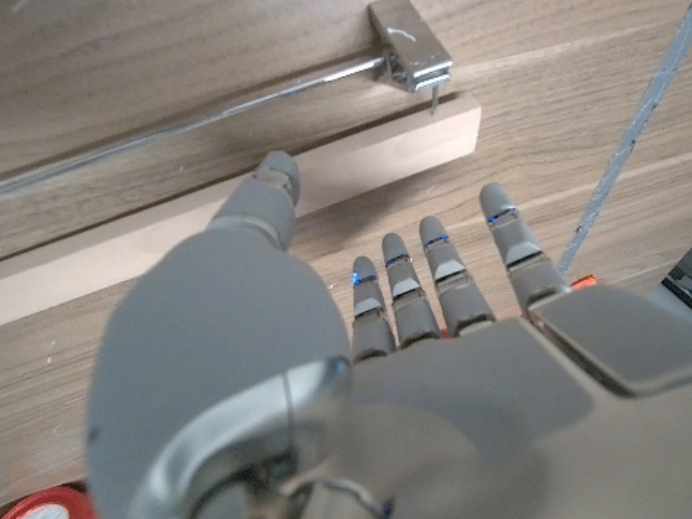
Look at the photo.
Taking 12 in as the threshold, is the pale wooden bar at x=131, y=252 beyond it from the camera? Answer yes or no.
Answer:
no
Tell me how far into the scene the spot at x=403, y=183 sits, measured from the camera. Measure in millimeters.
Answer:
Roughly 211 mm from the viewpoint.
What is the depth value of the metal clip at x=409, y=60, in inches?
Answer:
Somewhere near 4.9 in.
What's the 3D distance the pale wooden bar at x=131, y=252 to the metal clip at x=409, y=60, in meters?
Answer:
About 0.157 m.
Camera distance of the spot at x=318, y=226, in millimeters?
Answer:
213 mm.
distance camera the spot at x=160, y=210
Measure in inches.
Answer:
About 6.7 in from the camera.
